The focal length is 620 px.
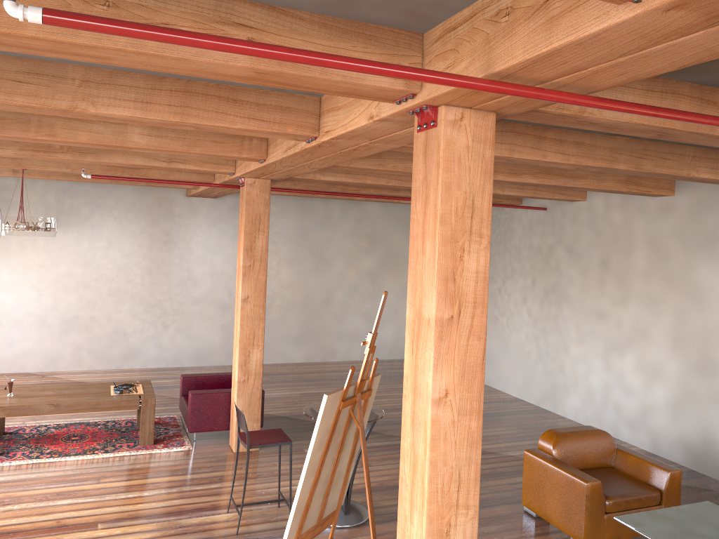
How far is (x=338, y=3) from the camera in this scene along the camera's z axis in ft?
8.20

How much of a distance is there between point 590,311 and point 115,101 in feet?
23.0

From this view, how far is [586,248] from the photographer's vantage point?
873 centimetres

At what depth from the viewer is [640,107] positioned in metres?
2.57

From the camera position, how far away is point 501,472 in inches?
264

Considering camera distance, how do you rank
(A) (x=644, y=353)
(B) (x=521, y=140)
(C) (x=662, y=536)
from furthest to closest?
(A) (x=644, y=353)
(B) (x=521, y=140)
(C) (x=662, y=536)

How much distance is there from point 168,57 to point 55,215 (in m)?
9.12

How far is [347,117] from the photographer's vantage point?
369 cm

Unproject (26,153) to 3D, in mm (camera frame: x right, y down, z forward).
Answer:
(-3278, -861, 6120)

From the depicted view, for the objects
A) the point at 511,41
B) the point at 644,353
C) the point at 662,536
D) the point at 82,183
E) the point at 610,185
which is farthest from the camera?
the point at 82,183

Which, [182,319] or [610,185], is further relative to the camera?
[182,319]

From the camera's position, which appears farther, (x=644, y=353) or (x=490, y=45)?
(x=644, y=353)

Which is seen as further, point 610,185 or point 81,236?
point 81,236

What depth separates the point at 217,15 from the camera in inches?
97.3

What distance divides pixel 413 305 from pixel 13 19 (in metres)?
2.04

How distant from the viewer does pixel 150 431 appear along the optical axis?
23.1ft

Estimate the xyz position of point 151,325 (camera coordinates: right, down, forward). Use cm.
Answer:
(-370, 151, 1105)

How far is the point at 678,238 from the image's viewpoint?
7333 millimetres

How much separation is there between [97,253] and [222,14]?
9.19 m

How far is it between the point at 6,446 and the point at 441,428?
19.4ft

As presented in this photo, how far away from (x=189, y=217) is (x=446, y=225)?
9.09 m

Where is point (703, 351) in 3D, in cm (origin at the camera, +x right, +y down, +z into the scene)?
(386, 125, 697)

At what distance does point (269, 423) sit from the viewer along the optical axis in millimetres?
8093
